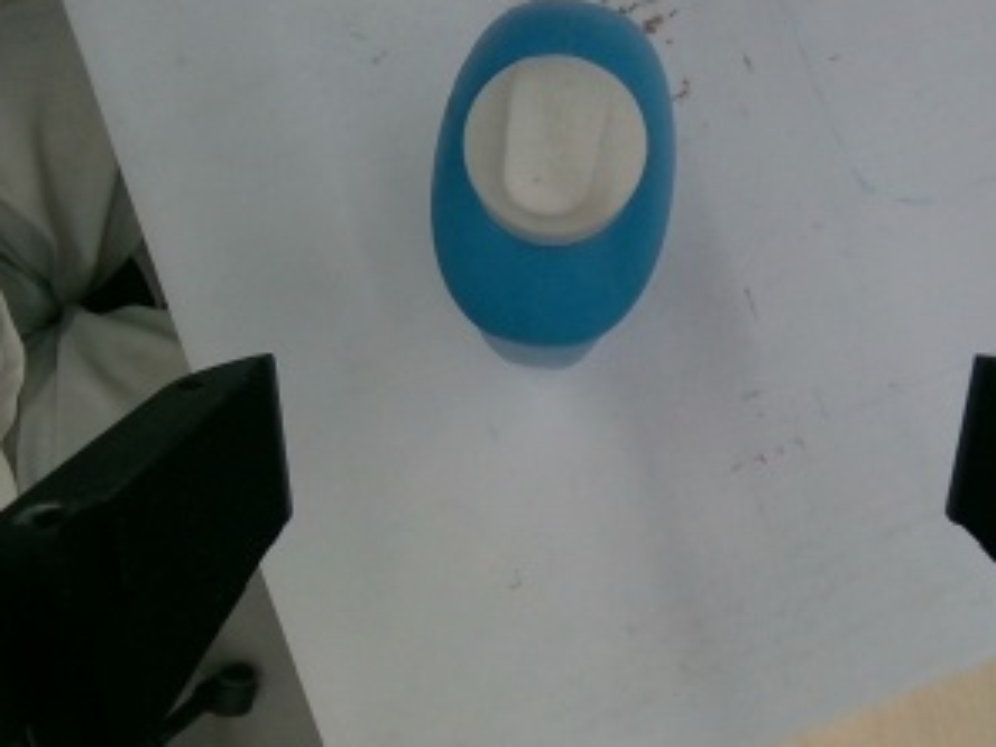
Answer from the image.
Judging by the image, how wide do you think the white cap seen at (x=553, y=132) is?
The white cap seen at (x=553, y=132): about 3.1 cm.
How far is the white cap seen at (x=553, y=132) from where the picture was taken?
It's roughly 12.0 cm from the lens.
